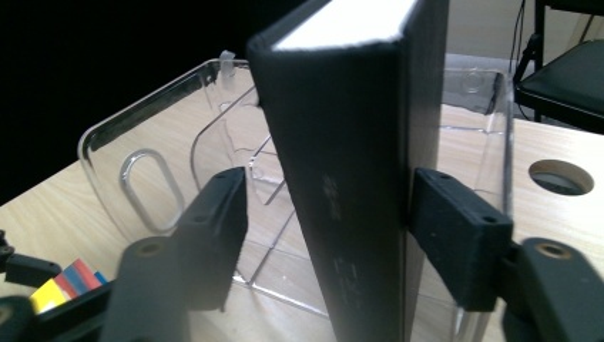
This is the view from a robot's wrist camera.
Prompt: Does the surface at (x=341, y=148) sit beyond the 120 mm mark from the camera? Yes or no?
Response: No.

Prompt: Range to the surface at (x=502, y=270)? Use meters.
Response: It's 0.068 m away.

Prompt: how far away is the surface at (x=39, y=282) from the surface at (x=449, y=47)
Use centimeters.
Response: Estimated: 154.5 cm.

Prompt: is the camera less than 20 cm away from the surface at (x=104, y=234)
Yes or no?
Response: No.

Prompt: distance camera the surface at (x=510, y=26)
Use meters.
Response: The camera is 1.147 m from the surface at (x=510, y=26).

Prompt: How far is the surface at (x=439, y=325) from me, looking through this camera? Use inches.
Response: It's roughly 8.5 in from the lens.

